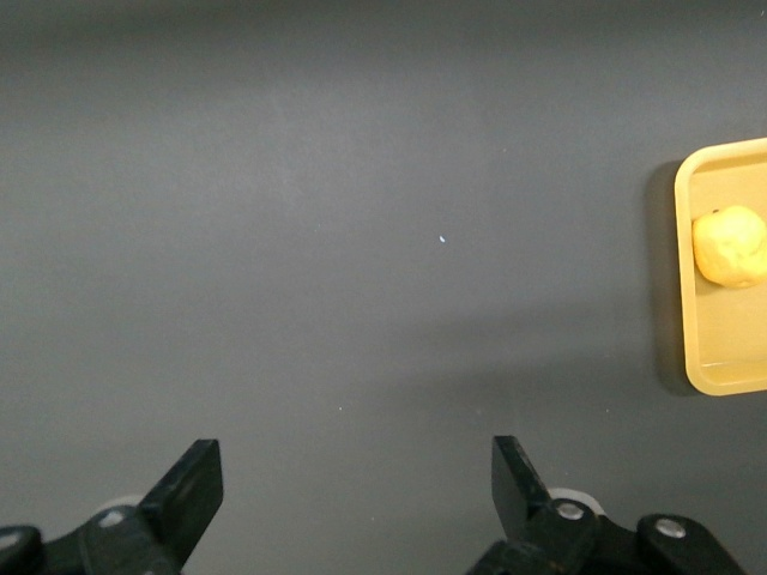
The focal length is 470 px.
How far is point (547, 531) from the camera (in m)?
0.098
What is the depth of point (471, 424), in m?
0.526
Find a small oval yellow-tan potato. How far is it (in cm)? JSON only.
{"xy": [731, 234], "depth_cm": 45.1}
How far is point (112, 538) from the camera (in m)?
0.097
